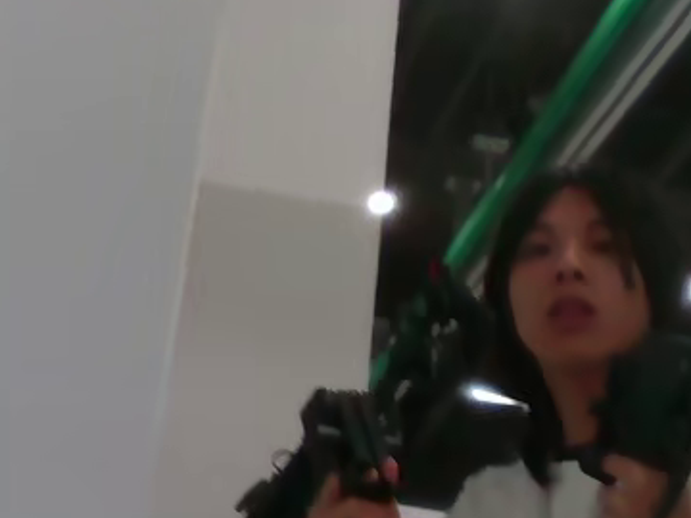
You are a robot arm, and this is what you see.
Query: How much distance separates the camera from the spot at pixel (304, 304)?
Result: About 2.07 metres
Query: Would you say the spot at pixel (461, 167) or the spot at pixel (77, 71) is farther from the camera?
Result: The spot at pixel (461, 167)
Query: Depth to the spot at pixel (392, 23), please.
Result: About 2.41 metres
Query: Depth of the spot at pixel (258, 175) from the viewer?
Result: About 2.17 metres
Query: What's the distance to the spot at pixel (622, 60) from the camera position?
Result: About 3.38 metres
Query: What's the range from the camera to the spot at pixel (60, 137)?
Result: About 0.95 metres
